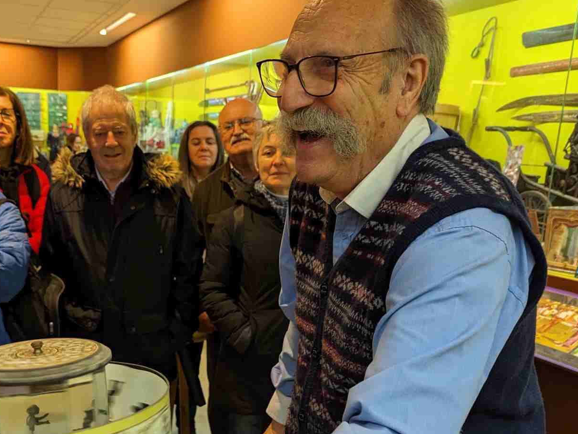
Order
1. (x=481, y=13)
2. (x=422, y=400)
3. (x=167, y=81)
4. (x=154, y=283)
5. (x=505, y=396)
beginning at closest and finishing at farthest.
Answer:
1. (x=422, y=400)
2. (x=505, y=396)
3. (x=154, y=283)
4. (x=481, y=13)
5. (x=167, y=81)

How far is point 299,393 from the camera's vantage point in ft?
3.63

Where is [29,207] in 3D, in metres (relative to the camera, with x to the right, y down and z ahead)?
(-1.21, -0.04, 2.41)

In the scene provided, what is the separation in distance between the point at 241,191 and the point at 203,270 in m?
0.36

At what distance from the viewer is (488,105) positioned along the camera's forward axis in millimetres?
2826

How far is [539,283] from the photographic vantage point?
0.88m

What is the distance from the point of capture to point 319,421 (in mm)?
983

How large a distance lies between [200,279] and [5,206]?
2.62 feet

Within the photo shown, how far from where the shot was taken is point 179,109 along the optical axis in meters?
6.33

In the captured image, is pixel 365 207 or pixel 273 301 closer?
pixel 365 207

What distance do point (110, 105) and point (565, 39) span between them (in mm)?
1946

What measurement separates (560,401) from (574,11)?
5.24ft

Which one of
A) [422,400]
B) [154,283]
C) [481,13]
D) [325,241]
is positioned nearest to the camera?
[422,400]

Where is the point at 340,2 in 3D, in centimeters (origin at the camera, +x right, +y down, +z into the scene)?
(8, -35, 93)

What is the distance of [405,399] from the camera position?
2.24 feet

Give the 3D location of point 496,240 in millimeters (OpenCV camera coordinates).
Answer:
(278, 33, 787)

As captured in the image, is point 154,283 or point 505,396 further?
point 154,283

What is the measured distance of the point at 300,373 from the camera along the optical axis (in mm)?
1142

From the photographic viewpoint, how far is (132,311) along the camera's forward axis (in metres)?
1.93

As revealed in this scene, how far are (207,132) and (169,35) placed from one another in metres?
3.98

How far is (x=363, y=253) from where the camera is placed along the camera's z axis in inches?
35.5

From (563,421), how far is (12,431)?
2106 millimetres

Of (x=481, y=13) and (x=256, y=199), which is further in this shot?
(x=481, y=13)
